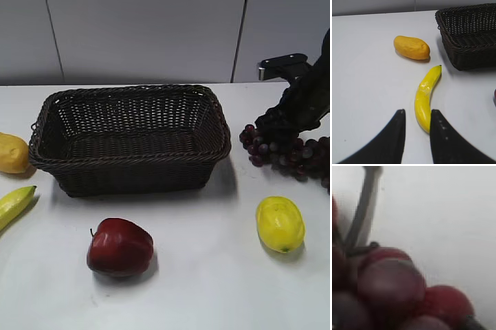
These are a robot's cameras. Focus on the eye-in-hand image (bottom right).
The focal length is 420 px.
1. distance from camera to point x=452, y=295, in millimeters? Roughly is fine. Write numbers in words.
one hundred twenty-seven millimetres
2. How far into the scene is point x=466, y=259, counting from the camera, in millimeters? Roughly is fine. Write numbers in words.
one hundred forty-two millimetres
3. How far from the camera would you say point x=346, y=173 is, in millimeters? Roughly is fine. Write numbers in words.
one hundred forty-one millimetres
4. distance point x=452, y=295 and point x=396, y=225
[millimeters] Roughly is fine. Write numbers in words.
thirty-two millimetres
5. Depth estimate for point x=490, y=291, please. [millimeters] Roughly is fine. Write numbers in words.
one hundred forty-two millimetres
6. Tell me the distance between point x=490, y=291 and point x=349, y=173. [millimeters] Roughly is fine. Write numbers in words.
sixty-two millimetres
